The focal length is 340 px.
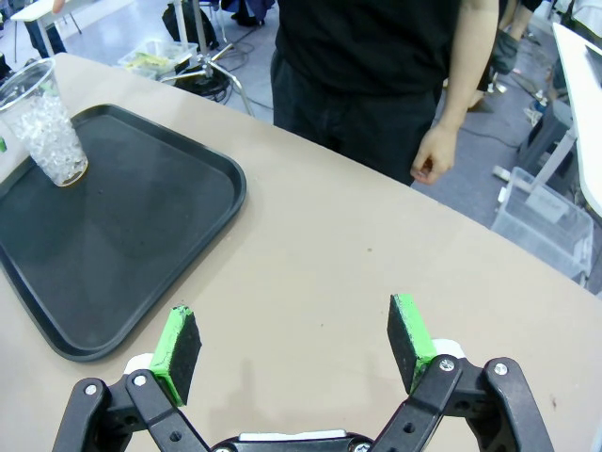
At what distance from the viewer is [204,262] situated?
1.002 ft

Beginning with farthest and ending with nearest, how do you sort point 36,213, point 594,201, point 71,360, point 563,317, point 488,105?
1. point 488,105
2. point 594,201
3. point 36,213
4. point 563,317
5. point 71,360

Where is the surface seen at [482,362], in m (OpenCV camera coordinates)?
(0.149, 0.109, 0.244)

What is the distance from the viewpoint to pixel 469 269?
0.984 ft

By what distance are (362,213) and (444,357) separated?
0.257 meters

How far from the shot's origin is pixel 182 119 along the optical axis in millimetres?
451

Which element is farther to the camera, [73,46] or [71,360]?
[73,46]

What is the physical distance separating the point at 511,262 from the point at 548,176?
5.993 feet

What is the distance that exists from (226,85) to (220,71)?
151 millimetres

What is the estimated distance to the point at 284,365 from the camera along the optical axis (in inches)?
9.77

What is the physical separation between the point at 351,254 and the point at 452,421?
17.1 cm

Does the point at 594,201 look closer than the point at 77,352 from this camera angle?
No

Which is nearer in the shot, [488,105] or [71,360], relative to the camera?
[71,360]

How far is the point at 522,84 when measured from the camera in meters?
2.224

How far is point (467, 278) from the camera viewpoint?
0.964ft

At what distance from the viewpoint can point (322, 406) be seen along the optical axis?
228mm

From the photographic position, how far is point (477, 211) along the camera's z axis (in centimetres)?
149.2

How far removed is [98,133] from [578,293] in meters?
0.644

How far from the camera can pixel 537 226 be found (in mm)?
1631

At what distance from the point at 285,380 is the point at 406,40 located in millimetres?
444

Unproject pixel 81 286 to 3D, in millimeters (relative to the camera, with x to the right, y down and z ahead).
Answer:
(-216, 54, 278)

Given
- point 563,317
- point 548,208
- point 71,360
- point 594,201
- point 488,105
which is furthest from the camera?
point 488,105

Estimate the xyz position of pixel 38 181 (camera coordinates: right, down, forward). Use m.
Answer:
(-0.366, -0.069, 0.362)
